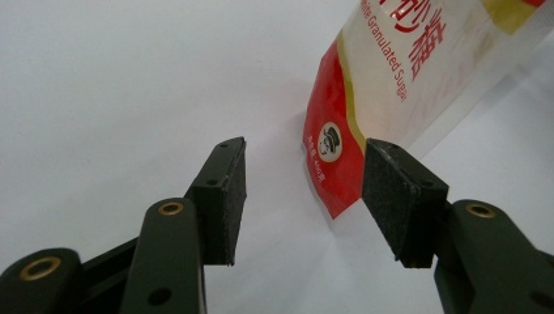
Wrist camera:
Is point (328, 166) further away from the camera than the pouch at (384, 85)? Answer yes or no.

yes

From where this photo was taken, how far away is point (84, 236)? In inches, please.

approx. 5.7 in

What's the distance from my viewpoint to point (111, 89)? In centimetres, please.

approx. 19.1 cm

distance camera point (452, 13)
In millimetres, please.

approx. 107 mm

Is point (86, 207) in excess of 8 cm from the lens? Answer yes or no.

yes

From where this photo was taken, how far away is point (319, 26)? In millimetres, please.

approx. 287 mm

